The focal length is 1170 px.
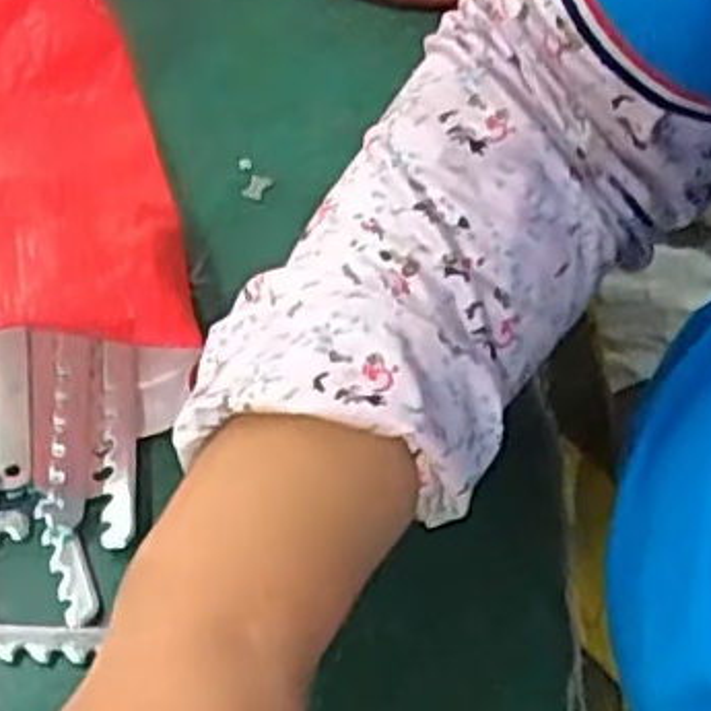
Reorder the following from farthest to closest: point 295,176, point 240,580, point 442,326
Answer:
point 295,176, point 442,326, point 240,580

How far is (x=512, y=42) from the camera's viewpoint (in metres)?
0.35

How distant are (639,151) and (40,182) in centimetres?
22.1

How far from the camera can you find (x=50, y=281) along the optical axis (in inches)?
15.24

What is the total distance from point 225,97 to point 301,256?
0.21 m

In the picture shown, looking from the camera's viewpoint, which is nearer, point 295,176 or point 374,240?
point 374,240

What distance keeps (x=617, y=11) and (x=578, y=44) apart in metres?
0.01

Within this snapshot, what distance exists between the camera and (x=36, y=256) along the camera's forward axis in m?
0.39

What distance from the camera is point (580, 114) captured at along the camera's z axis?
341mm

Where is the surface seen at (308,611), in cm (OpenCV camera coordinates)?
(-1.2, 6.5, 29.8)

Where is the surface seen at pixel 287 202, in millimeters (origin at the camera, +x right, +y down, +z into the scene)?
(-29, -66, 498)

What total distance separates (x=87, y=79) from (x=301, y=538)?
0.925ft

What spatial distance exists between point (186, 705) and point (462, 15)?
0.22 m

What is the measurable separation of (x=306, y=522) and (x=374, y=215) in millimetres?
94

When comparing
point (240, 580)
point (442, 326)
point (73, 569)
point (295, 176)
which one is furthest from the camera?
point (295, 176)

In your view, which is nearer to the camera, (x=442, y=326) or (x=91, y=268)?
(x=442, y=326)

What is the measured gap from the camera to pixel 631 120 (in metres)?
0.33

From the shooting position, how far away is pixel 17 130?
0.47 meters

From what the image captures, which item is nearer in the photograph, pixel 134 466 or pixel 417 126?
pixel 417 126

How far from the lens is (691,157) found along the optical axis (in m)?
0.35

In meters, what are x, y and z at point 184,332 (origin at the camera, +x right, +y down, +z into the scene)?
(-0.058, -0.008, 0.392)

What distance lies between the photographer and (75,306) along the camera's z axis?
382 millimetres

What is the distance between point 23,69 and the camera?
49.0 centimetres
